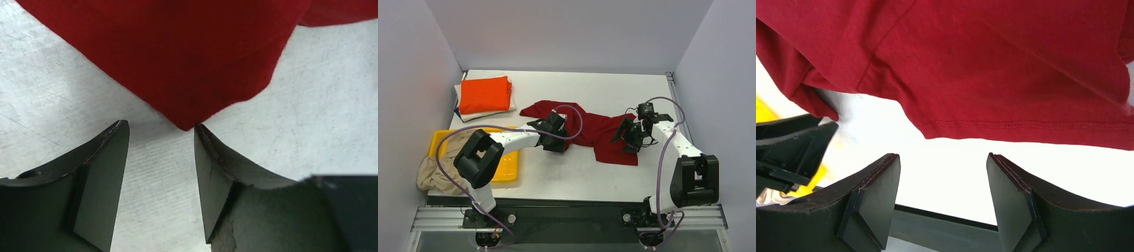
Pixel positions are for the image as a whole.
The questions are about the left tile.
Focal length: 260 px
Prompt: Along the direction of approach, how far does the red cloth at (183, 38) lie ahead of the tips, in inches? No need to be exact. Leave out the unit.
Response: 1

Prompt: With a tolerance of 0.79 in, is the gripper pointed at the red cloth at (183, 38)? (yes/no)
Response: no

